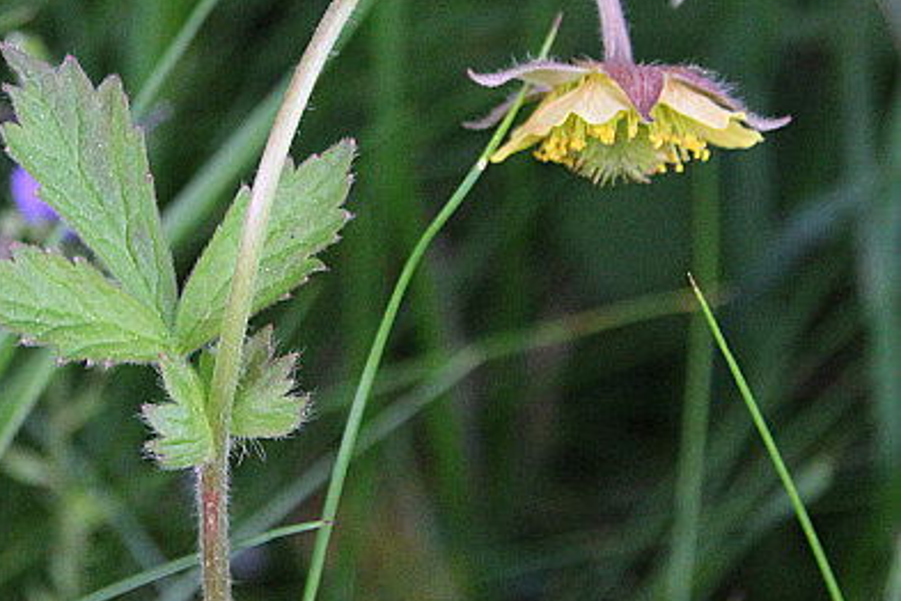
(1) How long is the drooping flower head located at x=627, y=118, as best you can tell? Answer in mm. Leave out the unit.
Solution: 26
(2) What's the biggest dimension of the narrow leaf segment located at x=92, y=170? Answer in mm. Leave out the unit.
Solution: 26
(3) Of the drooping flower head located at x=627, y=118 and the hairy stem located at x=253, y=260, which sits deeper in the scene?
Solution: drooping flower head
